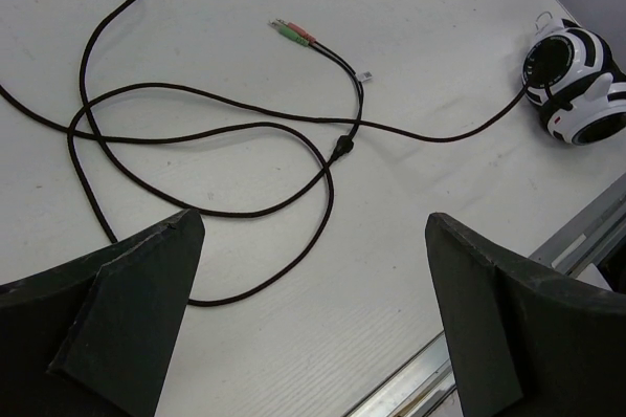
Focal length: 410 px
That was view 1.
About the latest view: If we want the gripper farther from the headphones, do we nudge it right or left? left
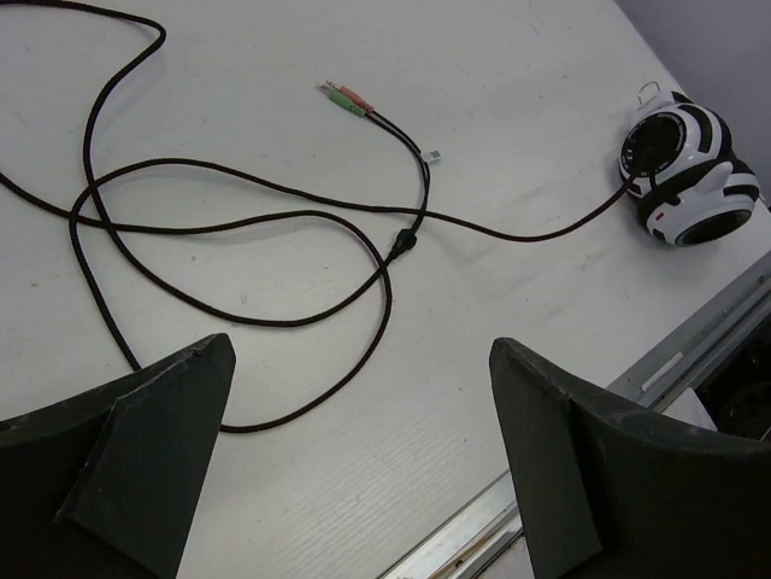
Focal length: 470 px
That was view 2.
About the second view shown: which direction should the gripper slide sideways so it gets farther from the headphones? left
